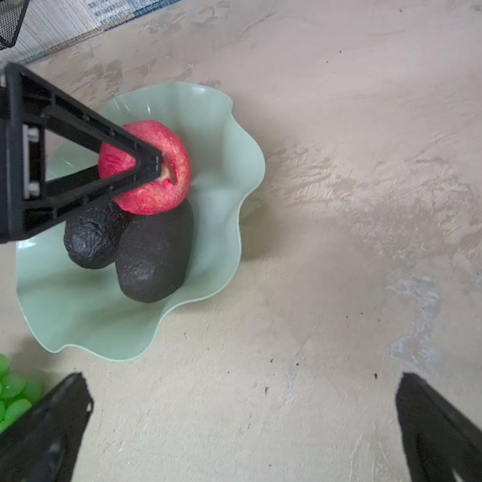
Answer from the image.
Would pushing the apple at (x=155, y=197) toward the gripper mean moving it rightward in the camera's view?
Yes.
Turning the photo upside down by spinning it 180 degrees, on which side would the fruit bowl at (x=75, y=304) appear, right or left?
Right.
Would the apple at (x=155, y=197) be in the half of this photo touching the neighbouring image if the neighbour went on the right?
No.
